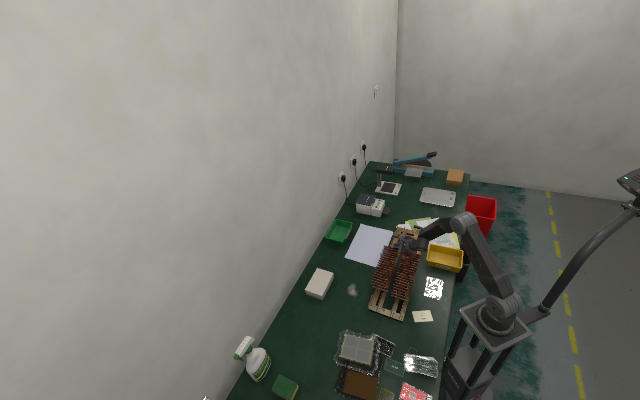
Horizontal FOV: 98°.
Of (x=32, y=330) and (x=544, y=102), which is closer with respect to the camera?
(x=32, y=330)

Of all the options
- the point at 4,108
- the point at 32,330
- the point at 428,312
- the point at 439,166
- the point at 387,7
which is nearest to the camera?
the point at 4,108

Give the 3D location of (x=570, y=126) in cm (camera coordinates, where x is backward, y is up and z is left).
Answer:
(-246.7, 65.4, -223.1)

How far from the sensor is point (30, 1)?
0.495 metres

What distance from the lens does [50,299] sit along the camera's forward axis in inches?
23.66

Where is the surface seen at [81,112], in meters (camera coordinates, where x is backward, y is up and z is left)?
(-0.589, 0.186, 0.507)

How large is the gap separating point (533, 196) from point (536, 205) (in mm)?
143

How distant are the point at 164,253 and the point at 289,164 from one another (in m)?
0.699

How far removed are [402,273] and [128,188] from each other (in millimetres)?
1318

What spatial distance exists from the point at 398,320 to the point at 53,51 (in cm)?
146.0

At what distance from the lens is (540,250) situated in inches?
93.40

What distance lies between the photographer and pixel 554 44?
2.182m

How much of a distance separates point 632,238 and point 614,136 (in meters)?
0.877

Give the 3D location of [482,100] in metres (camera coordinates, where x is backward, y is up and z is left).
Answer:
(-2.641, 0.949, -1.549)

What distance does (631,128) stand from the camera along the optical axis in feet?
7.527

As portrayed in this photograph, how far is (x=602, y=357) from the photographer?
1732 mm

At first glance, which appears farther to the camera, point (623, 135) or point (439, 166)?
point (439, 166)

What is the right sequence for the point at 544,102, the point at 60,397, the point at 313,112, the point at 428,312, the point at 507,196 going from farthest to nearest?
the point at 507,196, the point at 544,102, the point at 313,112, the point at 428,312, the point at 60,397

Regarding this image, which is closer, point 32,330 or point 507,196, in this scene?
point 32,330

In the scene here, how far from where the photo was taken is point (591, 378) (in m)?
1.660

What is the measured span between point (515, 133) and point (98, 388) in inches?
132.54

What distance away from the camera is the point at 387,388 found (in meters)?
1.124

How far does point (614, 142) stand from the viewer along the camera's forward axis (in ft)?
7.878
